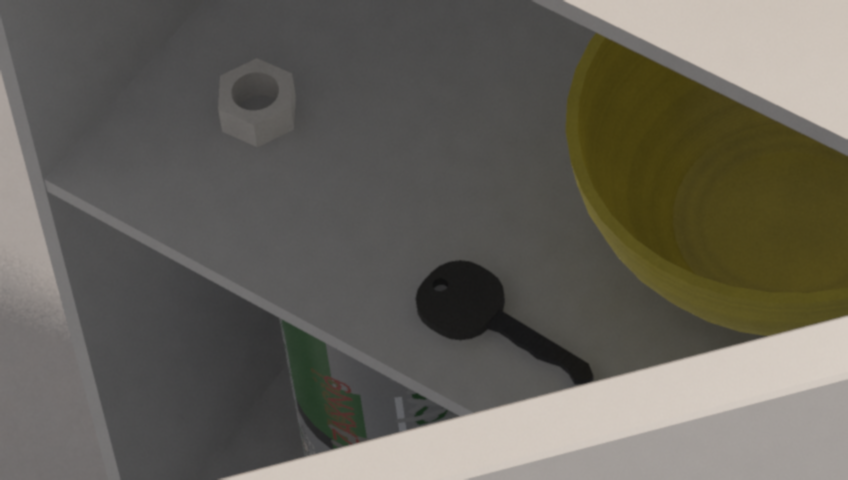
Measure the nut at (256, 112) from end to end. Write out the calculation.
True size ≈ 2.4 cm
Endpoints: (255, 145), (258, 59)
Apparent size = √((258 − 255)² + (145 − 59)²) = 86 px
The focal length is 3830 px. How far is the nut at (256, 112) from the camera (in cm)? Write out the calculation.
Distance from the camera = focal length × true size ÷ apparent size = 3830 × 2.4 ÷ 86 = 106.9 cm
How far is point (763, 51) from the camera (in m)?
0.784
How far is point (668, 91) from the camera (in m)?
0.993
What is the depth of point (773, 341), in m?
0.743
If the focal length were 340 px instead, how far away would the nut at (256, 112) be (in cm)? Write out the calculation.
Distance from the camera = focal length × true size ÷ apparent size = 340 × 2.4 ÷ 86 = 9.5 cm
